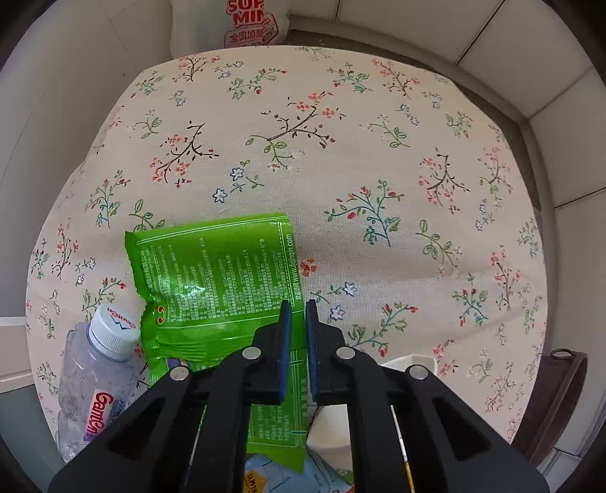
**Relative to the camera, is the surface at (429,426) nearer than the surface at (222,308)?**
Yes

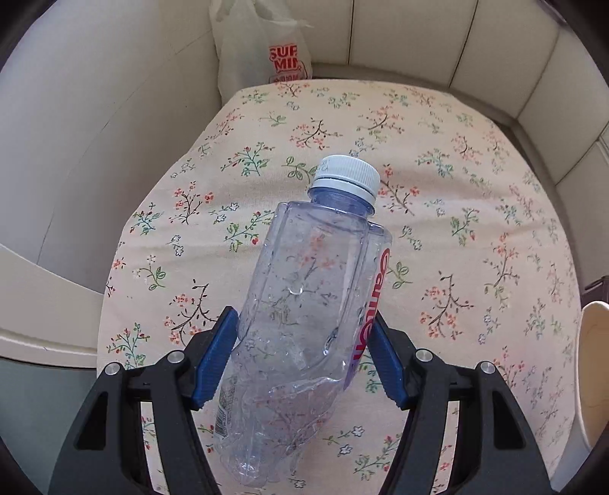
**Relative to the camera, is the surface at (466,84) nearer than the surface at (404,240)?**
No

